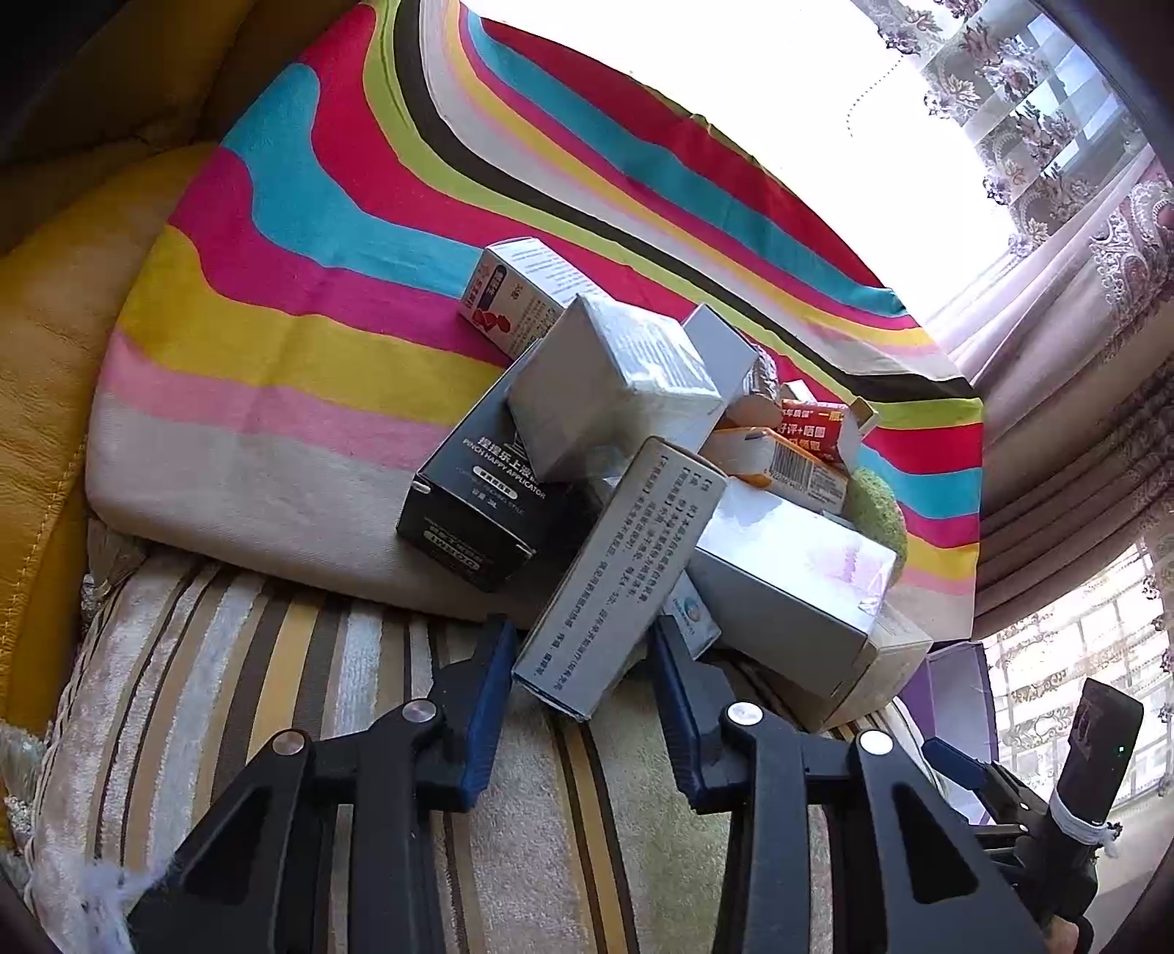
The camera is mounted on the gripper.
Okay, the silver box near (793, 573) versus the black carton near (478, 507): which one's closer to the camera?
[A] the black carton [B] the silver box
A

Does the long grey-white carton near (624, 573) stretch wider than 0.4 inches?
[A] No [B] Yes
B

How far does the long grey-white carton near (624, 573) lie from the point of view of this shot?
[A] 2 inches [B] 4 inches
B

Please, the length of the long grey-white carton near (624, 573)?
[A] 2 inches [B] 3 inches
B

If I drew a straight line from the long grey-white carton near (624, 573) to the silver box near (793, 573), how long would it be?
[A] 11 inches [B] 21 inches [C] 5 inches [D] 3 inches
D

